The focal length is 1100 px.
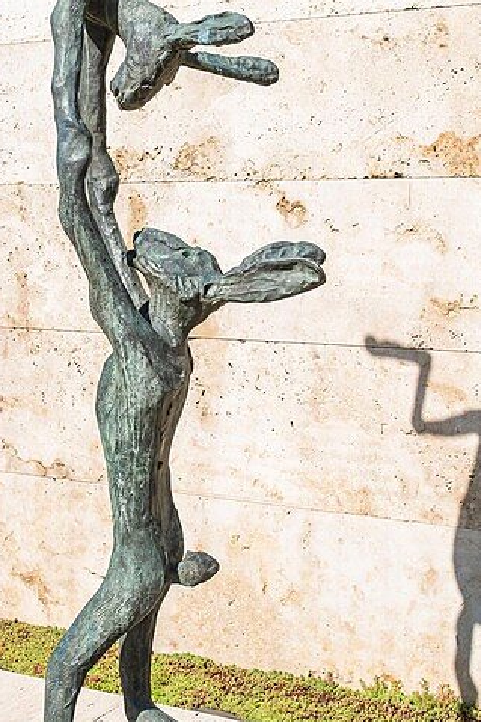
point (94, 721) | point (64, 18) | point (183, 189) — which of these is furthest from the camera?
point (183, 189)

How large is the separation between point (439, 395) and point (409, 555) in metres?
0.81

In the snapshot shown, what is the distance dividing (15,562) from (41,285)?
1640 millimetres

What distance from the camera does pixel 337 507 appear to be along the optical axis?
5776 millimetres

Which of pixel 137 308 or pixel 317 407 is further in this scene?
pixel 317 407

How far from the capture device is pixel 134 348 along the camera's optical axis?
10.3ft

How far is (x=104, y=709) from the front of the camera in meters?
5.21

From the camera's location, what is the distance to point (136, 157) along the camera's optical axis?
6.07 meters

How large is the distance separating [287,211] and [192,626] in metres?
2.32

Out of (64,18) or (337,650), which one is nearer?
(64,18)

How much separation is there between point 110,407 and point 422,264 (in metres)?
2.70

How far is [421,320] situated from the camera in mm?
5515

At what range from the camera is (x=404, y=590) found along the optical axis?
18.7ft

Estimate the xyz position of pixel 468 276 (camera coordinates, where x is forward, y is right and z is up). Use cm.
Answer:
(541, 111, 42)

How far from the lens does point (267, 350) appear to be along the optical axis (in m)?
5.85

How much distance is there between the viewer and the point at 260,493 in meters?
5.94

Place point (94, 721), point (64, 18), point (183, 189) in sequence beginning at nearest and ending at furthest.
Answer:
point (64, 18), point (94, 721), point (183, 189)

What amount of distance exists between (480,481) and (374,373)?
28.3 inches

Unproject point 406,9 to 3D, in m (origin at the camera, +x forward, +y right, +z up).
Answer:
(5.41, 0.84, 1.76)

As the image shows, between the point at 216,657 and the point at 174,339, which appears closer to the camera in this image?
the point at 174,339

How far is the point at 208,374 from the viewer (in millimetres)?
6001

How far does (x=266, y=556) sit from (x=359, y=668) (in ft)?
2.33

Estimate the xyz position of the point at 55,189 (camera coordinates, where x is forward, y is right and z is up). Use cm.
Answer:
(632, -108, 100)
